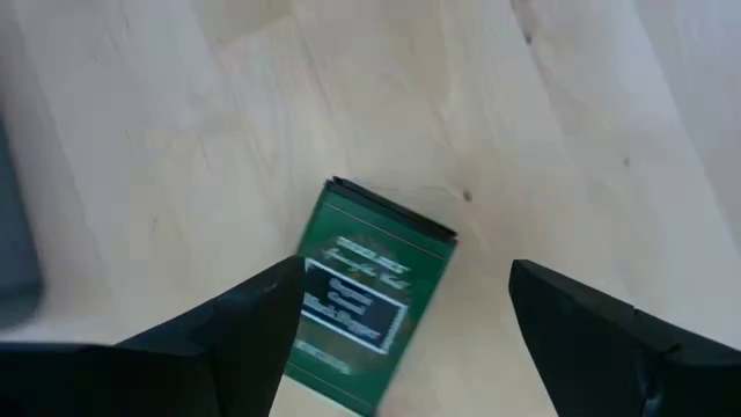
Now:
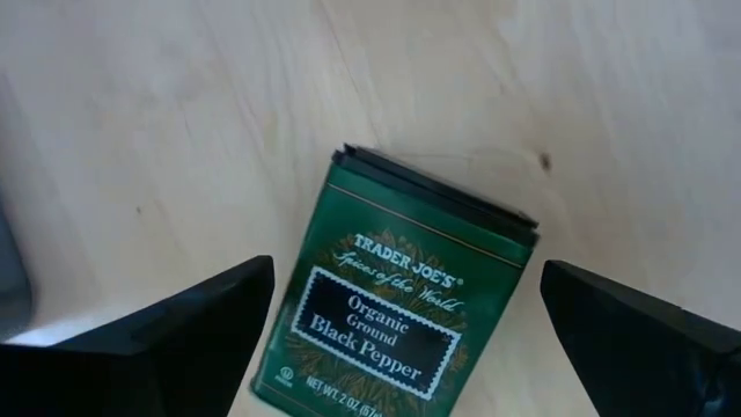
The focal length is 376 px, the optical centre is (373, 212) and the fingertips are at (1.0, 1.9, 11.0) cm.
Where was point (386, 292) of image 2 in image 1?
[358, 277]
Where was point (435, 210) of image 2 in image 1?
[394, 222]
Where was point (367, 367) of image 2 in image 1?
[342, 331]
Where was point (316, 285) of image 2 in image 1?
[309, 272]
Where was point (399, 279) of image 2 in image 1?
[367, 267]
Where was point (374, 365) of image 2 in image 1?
[347, 329]
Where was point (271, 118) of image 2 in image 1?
[273, 154]
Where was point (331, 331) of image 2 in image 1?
[318, 305]
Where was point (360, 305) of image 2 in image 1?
[340, 286]
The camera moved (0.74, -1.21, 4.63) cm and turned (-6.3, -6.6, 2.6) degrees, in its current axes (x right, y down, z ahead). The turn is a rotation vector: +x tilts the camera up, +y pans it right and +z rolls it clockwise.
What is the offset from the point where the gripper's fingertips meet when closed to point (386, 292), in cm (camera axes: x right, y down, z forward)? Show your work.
In image 1: (358, 277)
Lens distortion: small
With the camera's turn undone = (358, 277) rotated by (6.3, 6.6, -2.6) degrees = (403, 235)
Parallax in y = 235 - 292 = -57 px
Pixels from centre = 235 - 212 = 23 px
Depth = (focal length · move down - pixels from centre · move ahead) / parallax = (376 · (-1.21) - 23 · 4.63) / (-57) = (-454.96 - 106.49) / (-57) = -561.45 / (-57) = 9.9 cm
Right of the camera = (x - centre x) · depth / focal length = (386 - 373) · 9.9 / 376 = 0.3 cm
Down from the camera = (y - centre y) · depth / focal length = (292 - 212) · 9.9 / 376 = 2.1 cm
Offset = (right, down, depth) - fingertips = (0.3, 2.1, 9.9) - (1.0, 1.9, 11.0) = (-0.7, 0.2, -1.1) cm
Between the fingers? yes
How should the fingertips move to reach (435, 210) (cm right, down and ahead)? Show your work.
In image 1: (394, 222)
Lens distortion: small
With the camera's turn undone = (394, 222) rotated by (6.3, 6.6, -2.6) degrees = (438, 178)
Parallax in y = 178 - 210 = -32 px
Pixels from centre = 178 - 212 = -34 px
Depth = (focal length · move down - pixels from centre · move ahead) / parallax = (376 · (-1.21) - (-34) · 4.63) / (-32) = (-454.96 - (-157.42)) / (-32) = -297.54 / (-32) = 9.3 cm
Right of the camera = (x - centre x) · depth / focal length = (435 - 373) · 9.3 / 376 = 1.5 cm
Down from the camera = (y - centre y) · depth / focal length = (210 - 212) · 9.3 / 376 = 0.0 cm
Offset = (right, down, depth) - fingertips = (1.5, 0.0, 9.3) - (1.0, 1.9, 11.0) = (0.5, -1.9, -1.7) cm
Between the fingers? no
